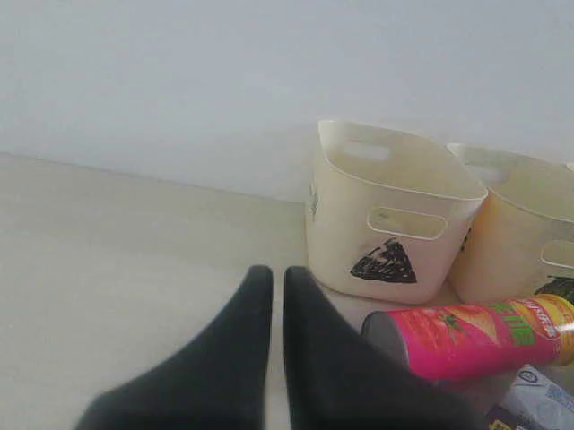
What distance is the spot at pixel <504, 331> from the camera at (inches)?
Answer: It's 15.2 in away.
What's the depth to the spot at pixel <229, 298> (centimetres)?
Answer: Estimated at 44.6 cm.
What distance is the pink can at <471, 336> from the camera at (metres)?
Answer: I'd estimate 0.375 m.
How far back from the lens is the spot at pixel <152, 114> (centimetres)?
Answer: Around 63.2 cm.
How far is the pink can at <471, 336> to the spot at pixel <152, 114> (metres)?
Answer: It comes to 0.490 m.
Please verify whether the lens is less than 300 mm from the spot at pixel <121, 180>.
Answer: no
